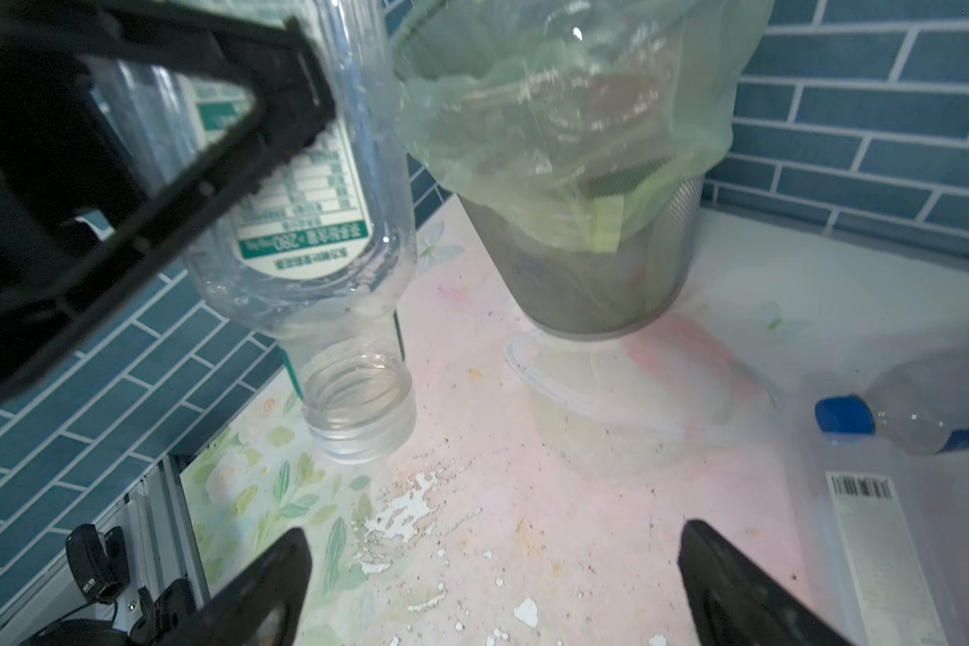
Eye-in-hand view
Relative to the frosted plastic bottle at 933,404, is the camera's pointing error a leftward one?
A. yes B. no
A.
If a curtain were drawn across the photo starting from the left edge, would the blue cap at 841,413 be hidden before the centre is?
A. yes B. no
B.
